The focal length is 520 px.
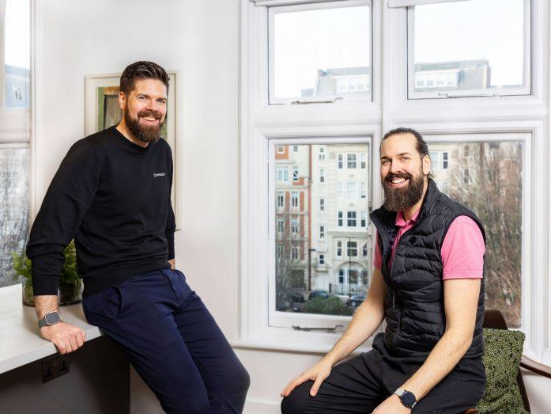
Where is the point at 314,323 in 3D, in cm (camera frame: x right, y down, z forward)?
(20, 60, 268)

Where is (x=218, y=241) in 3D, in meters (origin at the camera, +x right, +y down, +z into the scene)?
(-0.29, 0.18, 2.69)

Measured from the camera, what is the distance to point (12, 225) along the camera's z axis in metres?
2.77

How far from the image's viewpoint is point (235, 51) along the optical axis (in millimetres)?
2627

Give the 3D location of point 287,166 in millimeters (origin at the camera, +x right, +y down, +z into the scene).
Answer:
(61, -209, 2701)

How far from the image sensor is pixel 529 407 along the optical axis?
7.41 ft

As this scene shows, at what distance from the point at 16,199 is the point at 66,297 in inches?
27.5

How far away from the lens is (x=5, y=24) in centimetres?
283

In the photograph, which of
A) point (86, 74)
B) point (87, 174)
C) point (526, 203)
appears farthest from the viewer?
point (86, 74)

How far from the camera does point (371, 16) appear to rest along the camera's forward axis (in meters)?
2.56

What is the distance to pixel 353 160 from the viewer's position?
103 inches

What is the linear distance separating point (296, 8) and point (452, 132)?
100 centimetres

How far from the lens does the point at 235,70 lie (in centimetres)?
263

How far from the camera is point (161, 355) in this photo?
1.92m

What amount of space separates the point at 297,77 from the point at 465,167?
3.10 feet

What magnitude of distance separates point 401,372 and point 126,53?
6.81ft

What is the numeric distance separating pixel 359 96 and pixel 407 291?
3.67 feet

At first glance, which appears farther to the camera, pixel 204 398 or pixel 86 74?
pixel 86 74

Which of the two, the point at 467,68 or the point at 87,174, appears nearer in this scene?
the point at 87,174

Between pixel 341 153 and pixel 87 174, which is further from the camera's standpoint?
pixel 341 153

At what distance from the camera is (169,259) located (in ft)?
7.84

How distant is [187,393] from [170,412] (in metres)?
0.11

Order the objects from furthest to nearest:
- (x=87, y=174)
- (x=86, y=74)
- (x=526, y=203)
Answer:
(x=86, y=74) > (x=526, y=203) > (x=87, y=174)
